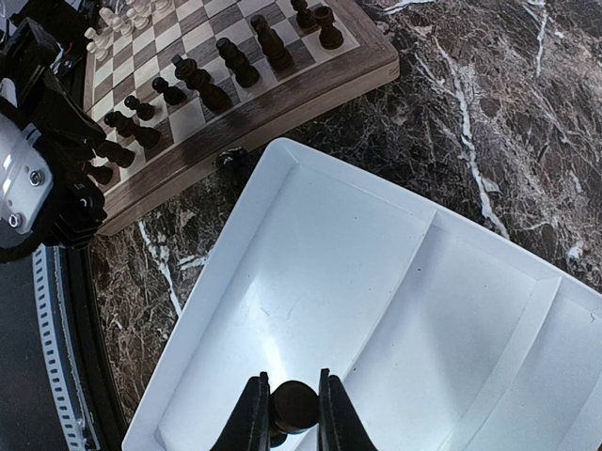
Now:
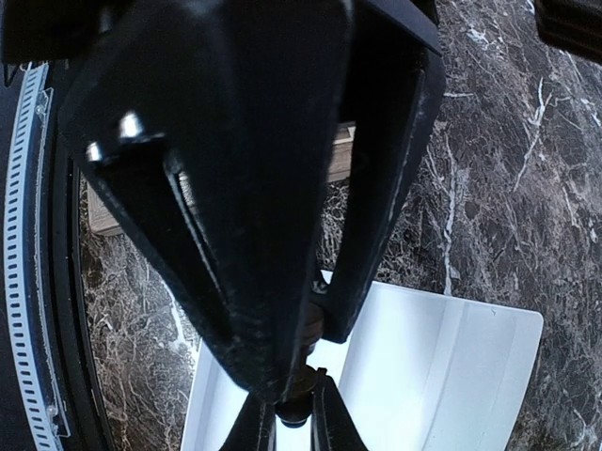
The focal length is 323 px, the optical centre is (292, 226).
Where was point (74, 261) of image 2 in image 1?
[87, 268]
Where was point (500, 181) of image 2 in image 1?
[517, 69]
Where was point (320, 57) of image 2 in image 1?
moved
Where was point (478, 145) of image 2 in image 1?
[476, 38]
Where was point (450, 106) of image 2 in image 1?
[431, 10]
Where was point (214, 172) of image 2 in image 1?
moved
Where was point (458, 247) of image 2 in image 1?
[486, 153]
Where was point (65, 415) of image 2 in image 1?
[93, 427]
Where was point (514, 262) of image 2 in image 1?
[566, 158]
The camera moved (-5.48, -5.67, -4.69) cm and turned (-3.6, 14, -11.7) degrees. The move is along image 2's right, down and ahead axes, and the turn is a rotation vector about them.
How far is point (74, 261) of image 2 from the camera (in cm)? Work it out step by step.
Same point in image 1: (87, 268)
Lens distortion: too large to triangulate
Depth by eye ≈ 26.5 cm
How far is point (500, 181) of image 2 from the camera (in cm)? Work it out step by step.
Same point in image 1: (517, 69)
Lens distortion: too large to triangulate
Depth by eye ≈ 26.1 cm
